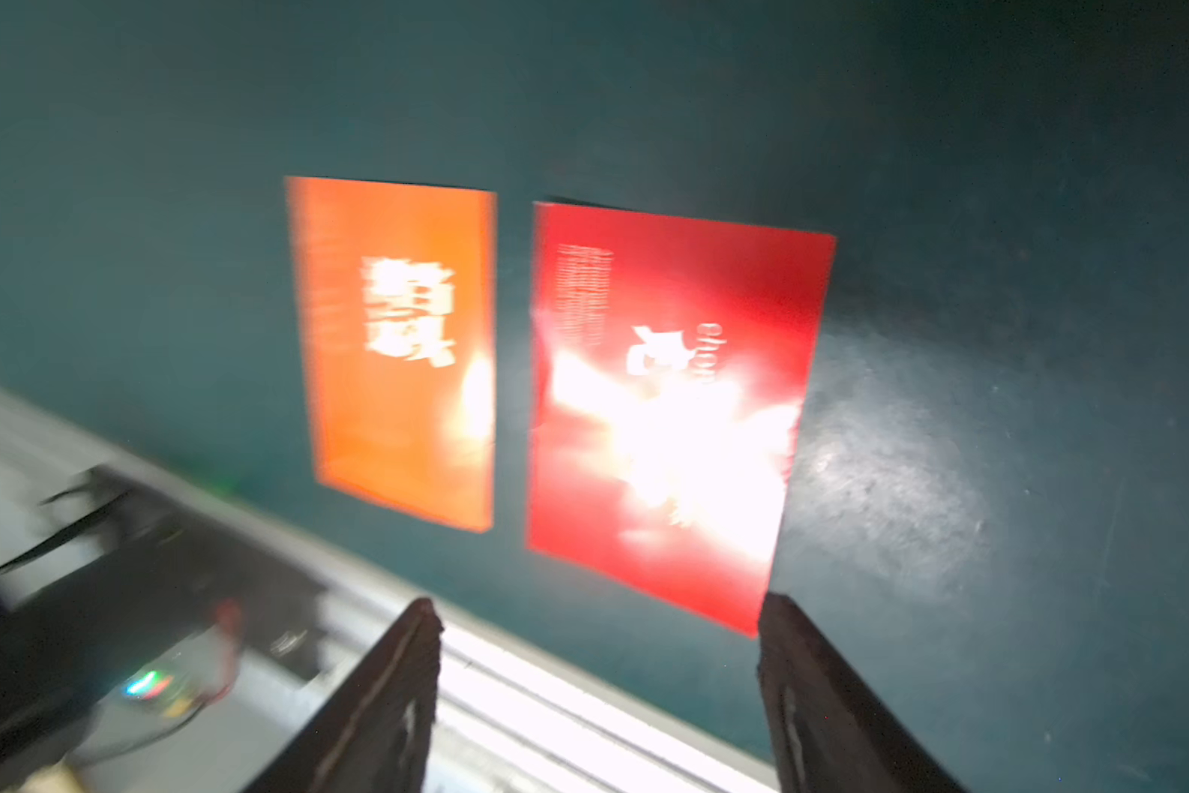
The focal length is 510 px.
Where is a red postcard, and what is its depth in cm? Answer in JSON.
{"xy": [674, 305], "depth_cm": 18.9}
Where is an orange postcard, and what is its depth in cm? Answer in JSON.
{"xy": [389, 246], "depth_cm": 22.9}
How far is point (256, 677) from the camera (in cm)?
33.6
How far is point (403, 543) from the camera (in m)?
0.264
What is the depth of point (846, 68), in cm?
15.5
